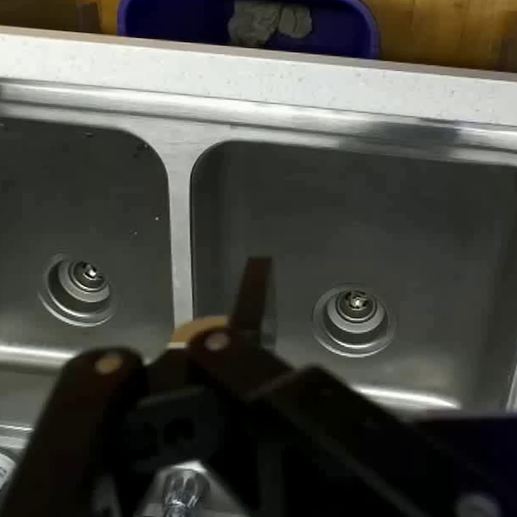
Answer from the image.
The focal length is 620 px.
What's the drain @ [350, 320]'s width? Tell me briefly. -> Best guess: 10.4 centimetres.
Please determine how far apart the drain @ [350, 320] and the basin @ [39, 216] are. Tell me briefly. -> Somewhere around 41.3 centimetres.
